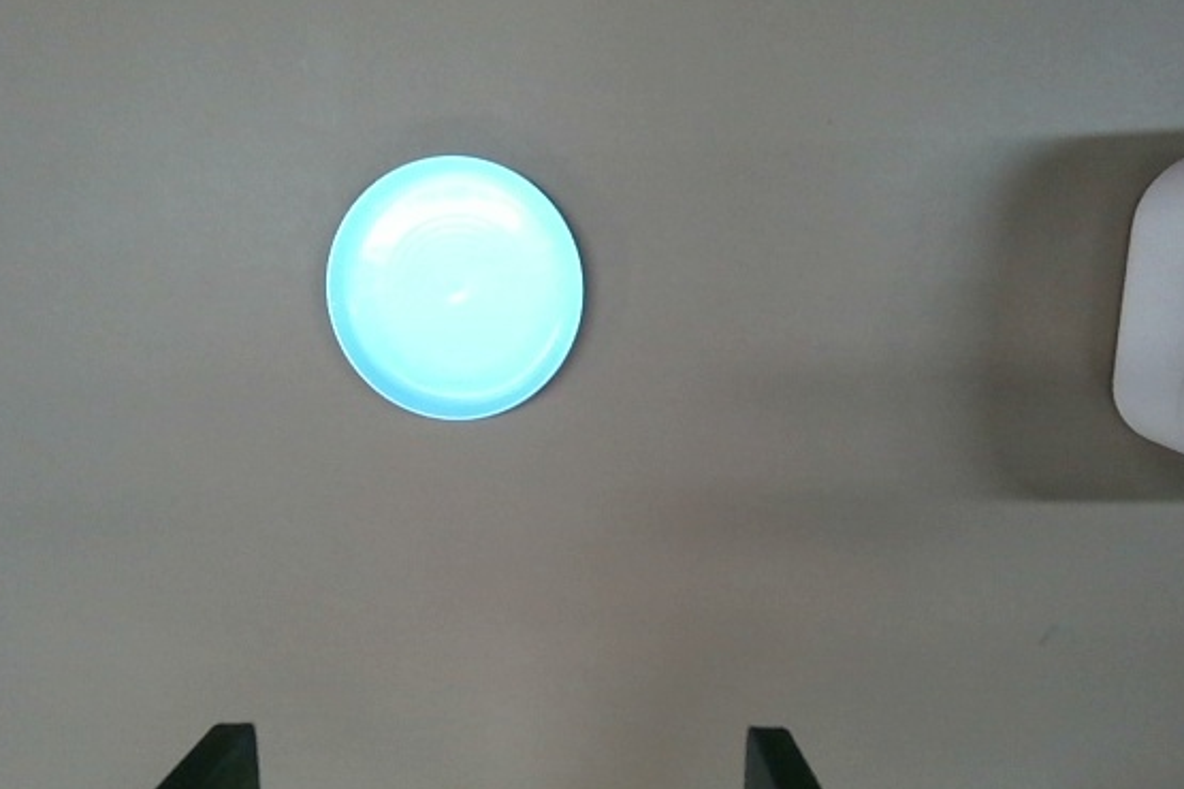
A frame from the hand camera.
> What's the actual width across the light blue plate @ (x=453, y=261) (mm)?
Roughly 183 mm
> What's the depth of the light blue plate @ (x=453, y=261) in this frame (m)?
Roughly 0.596 m
